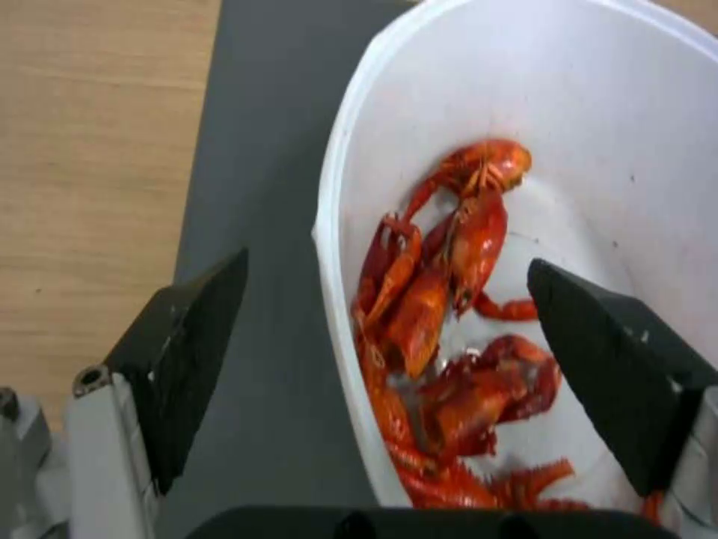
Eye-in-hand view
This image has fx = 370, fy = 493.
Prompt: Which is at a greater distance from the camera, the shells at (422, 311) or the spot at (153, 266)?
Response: the spot at (153, 266)

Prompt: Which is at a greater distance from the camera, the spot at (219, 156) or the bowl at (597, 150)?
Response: the spot at (219, 156)

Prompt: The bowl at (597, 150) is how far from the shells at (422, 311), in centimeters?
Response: about 12.5cm

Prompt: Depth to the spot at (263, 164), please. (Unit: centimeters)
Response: about 24.3cm

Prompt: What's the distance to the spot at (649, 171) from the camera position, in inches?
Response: about 7.6in

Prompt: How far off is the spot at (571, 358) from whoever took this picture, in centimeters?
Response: about 10.1cm

